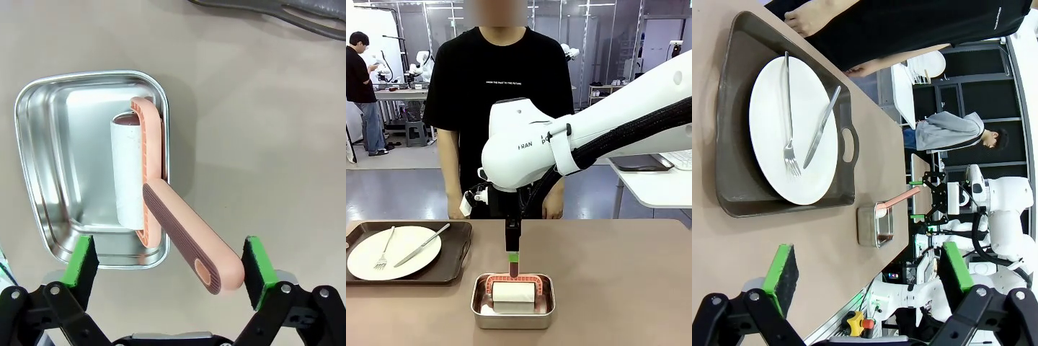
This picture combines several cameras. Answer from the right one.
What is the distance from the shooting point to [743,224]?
32.6 centimetres

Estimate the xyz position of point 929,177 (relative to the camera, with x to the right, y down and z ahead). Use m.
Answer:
(0.178, 0.013, 0.709)

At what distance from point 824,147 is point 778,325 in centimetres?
45.2

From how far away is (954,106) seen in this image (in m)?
4.164

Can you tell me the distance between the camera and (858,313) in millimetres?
879

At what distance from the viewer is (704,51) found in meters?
0.266

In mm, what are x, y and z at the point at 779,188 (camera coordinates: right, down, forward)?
(-125, 22, 370)

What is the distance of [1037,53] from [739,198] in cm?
466.4

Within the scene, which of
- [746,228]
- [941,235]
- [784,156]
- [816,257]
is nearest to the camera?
[746,228]

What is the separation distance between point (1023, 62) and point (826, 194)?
429.8cm

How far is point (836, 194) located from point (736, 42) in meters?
0.380

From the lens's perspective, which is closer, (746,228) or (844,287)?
(746,228)

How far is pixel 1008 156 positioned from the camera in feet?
12.229

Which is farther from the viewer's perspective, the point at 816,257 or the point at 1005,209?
the point at 1005,209

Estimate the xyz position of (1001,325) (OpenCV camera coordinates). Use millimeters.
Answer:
(61, 68, 92)

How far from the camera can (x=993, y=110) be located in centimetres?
387.6

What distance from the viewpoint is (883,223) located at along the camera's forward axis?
823mm

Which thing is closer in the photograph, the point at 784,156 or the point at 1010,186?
the point at 784,156

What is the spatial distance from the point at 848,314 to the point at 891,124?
796 mm

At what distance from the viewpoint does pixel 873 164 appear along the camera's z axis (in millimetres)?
848

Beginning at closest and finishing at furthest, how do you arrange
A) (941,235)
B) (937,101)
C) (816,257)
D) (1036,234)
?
(816,257) < (941,235) < (1036,234) < (937,101)

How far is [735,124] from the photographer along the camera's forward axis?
0.319 metres

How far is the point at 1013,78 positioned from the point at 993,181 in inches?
162.07
